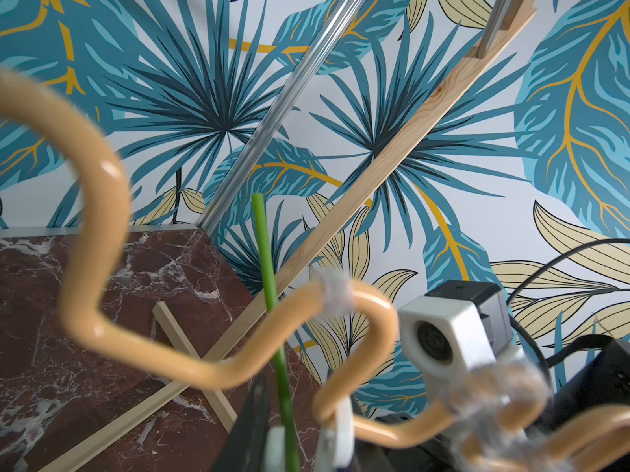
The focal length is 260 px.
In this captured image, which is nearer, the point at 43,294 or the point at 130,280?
the point at 43,294

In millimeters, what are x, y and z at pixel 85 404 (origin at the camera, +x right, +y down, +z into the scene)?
(-286, 196, 311)

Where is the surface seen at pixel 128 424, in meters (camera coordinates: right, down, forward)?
(-0.220, 0.208, 0.298)

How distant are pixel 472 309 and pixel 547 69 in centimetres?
58.4

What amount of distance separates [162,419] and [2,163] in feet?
1.33

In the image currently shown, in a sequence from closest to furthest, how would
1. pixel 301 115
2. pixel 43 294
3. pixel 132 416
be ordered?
pixel 132 416 → pixel 43 294 → pixel 301 115

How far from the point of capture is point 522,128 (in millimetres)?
511

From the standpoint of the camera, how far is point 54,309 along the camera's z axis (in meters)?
0.35

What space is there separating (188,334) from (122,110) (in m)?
0.38

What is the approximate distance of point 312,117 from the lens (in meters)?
0.66

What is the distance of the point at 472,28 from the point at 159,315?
0.77 meters

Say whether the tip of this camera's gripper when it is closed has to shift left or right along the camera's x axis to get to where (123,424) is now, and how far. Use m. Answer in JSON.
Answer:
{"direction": "left", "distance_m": 0.215}

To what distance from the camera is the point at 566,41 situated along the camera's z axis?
0.48m

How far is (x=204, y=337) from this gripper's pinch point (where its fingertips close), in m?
0.47

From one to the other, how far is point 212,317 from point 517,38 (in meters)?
0.77

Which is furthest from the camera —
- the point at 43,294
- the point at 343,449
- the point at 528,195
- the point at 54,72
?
the point at 528,195

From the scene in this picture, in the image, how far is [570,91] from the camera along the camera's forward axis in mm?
483

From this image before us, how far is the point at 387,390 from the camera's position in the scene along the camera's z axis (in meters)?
0.64

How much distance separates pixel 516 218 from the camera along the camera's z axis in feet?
1.72

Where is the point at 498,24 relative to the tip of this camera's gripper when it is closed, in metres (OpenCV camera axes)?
(0.154, -0.211, 0.129)

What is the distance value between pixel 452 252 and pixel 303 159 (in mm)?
394

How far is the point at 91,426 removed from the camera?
0.30m

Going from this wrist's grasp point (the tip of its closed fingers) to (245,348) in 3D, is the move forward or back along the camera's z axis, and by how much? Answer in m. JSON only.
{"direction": "back", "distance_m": 0.032}

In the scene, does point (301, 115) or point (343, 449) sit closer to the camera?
point (343, 449)

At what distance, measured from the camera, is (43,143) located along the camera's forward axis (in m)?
0.36

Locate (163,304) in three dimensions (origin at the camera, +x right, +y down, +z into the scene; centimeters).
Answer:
(-27.3, 11.5, 45.8)

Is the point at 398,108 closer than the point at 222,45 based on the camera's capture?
No
